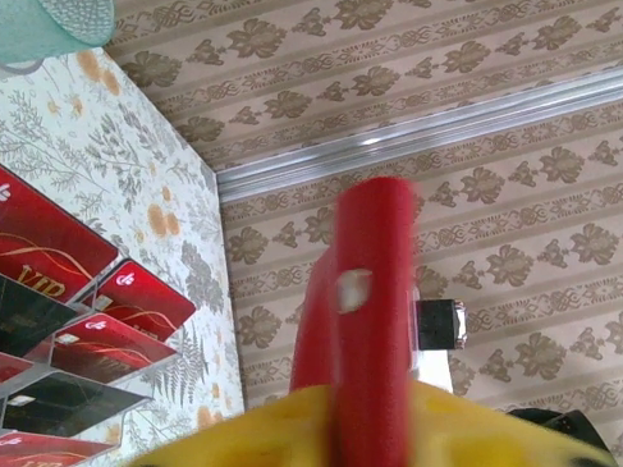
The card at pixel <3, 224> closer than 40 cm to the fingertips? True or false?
True.
